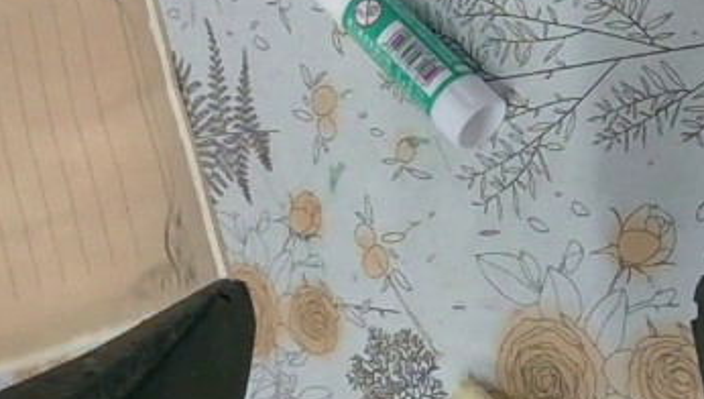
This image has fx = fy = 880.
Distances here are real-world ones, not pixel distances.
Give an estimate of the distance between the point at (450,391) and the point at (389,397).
It's about 2.9cm.
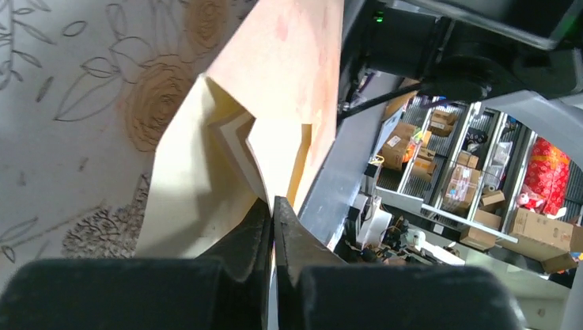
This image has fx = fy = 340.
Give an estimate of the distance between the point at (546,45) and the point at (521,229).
It's about 377.2cm.
